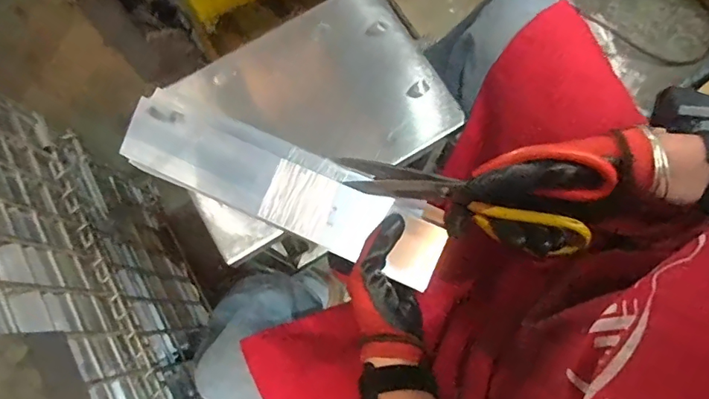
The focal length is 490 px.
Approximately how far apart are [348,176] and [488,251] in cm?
18.1

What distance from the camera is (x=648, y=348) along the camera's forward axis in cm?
22.9

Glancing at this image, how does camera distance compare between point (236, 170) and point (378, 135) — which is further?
point (378, 135)

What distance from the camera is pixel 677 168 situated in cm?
37.7

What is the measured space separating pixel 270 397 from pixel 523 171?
0.347 m

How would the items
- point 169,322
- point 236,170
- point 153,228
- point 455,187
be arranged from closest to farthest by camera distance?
point 455,187
point 236,170
point 169,322
point 153,228

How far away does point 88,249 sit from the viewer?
0.590 m

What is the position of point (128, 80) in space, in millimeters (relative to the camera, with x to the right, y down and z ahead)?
(-546, -289, 1177)

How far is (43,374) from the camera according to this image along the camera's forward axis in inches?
15.13

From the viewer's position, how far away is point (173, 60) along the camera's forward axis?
0.743m

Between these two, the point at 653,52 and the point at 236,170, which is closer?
the point at 236,170

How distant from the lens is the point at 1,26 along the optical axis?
1.169 m

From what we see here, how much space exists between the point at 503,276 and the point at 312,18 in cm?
37.6

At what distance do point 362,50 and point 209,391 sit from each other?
44.5cm

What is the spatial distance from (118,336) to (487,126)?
48.2 centimetres

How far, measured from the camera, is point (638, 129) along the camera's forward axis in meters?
0.389

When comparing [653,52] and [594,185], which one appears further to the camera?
[653,52]

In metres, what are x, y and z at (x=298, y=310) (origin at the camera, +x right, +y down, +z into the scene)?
(-0.081, 0.160, 0.703)

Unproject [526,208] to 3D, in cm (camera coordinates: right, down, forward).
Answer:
(15.2, 0.8, 42.9)

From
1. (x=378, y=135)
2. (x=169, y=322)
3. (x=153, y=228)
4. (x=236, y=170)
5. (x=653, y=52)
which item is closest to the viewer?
(x=236, y=170)

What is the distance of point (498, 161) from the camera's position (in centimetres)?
39.2

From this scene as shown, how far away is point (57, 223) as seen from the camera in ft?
1.808

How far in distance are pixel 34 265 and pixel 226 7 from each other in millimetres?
822
